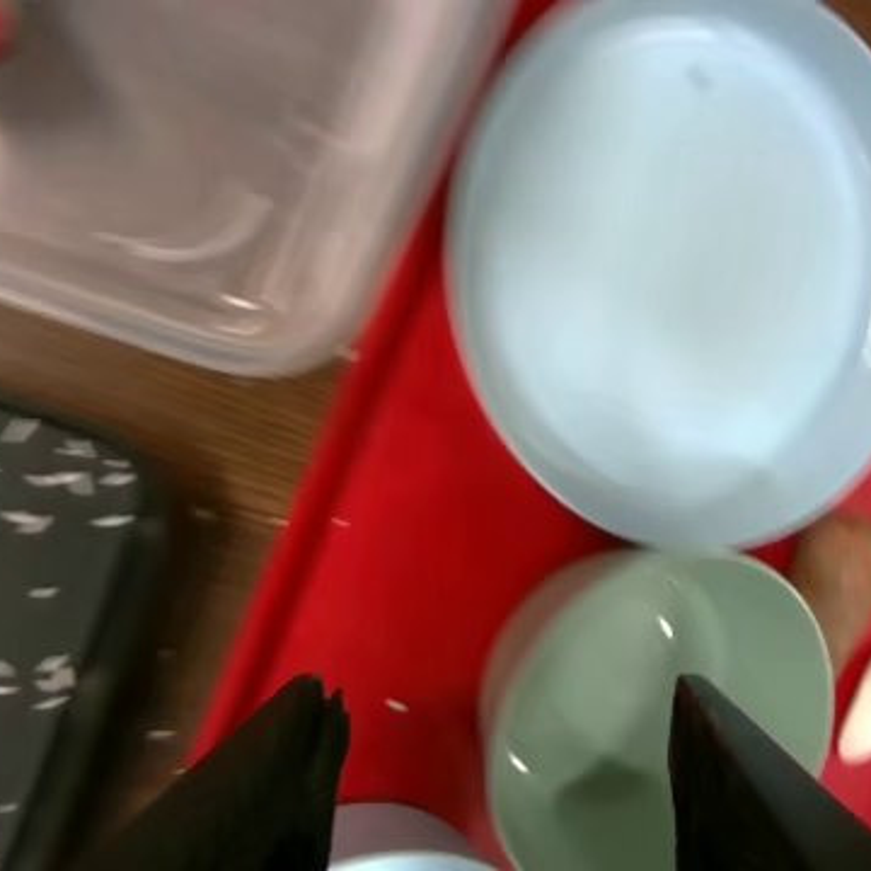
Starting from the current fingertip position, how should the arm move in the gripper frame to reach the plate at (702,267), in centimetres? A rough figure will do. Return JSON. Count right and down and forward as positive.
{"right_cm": 7, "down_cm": -1, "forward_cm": 20}
